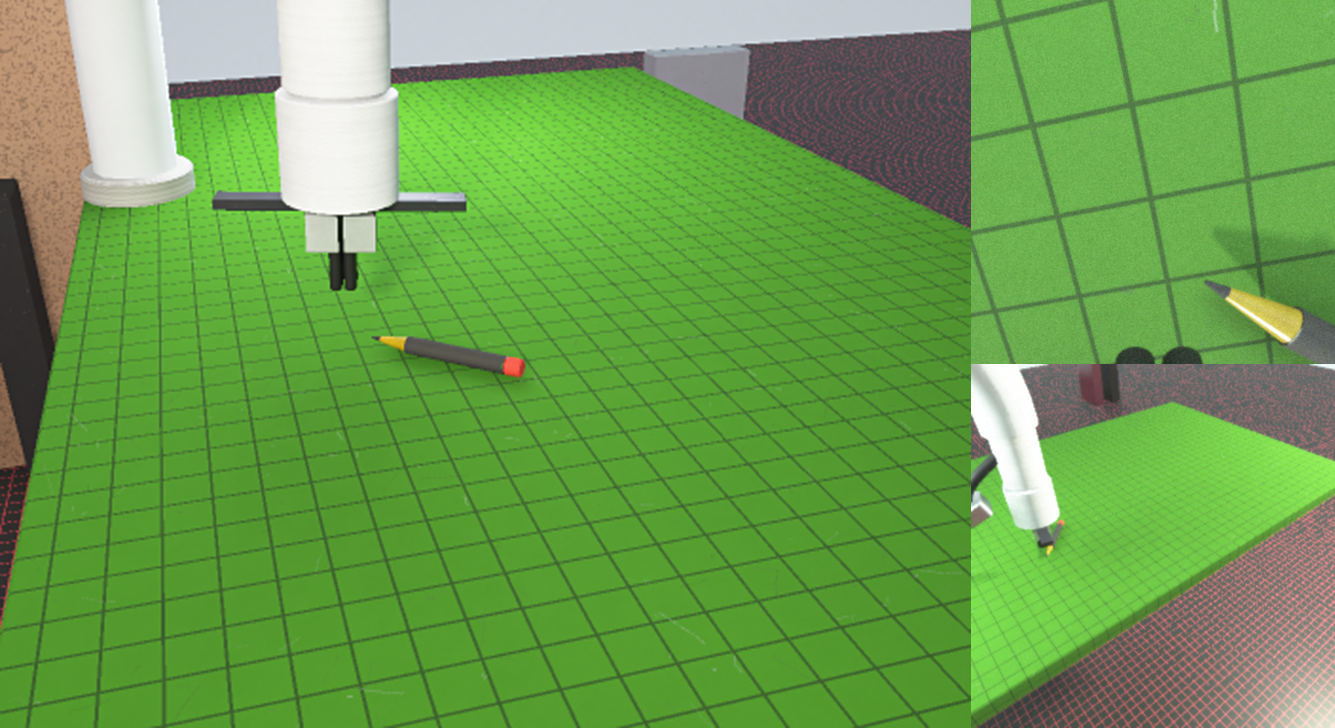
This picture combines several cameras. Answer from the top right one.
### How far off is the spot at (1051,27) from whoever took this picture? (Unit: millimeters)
I'd say 111 mm.

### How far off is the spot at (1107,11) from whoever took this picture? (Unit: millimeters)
I'd say 111 mm.

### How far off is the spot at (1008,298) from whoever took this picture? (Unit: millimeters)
I'd say 132 mm.

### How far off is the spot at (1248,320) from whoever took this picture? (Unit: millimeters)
I'd say 138 mm.

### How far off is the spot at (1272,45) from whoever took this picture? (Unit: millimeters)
I'd say 115 mm.

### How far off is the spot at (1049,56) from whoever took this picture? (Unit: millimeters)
I'd say 113 mm.

